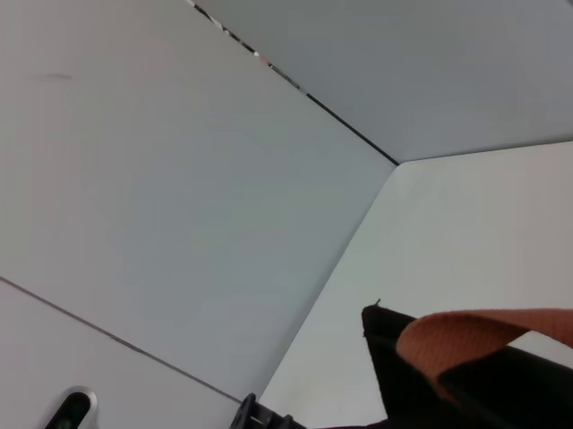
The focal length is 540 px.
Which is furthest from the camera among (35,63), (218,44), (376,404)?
(218,44)

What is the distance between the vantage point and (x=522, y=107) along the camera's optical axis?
0.51 meters

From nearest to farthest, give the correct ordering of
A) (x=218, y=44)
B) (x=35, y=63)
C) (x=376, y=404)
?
(x=376, y=404), (x=35, y=63), (x=218, y=44)

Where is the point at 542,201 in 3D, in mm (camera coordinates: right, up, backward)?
(223, 13, -490)

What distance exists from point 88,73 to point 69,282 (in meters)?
0.24

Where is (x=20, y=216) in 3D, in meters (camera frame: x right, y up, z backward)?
(-0.308, -0.001, -0.619)

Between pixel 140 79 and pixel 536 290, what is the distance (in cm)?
48.8

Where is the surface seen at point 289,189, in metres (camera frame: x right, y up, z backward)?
(-0.004, 0.037, -0.733)

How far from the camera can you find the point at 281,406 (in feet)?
2.18

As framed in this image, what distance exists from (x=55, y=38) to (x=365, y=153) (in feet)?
1.36

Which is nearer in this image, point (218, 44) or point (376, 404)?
point (376, 404)

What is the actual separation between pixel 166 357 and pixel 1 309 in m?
0.20

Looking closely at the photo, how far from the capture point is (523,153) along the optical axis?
21.86 inches

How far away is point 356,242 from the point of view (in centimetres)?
74.7

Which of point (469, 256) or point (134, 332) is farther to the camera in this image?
point (134, 332)

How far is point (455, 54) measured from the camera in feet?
1.62

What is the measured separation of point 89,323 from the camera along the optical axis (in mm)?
656

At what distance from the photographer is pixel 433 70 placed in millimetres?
534

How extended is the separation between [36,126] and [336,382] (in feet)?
1.45

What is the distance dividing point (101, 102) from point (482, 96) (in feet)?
1.39

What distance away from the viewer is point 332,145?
0.75m

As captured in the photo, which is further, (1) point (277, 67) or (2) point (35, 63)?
(1) point (277, 67)

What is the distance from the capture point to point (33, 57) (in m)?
0.61
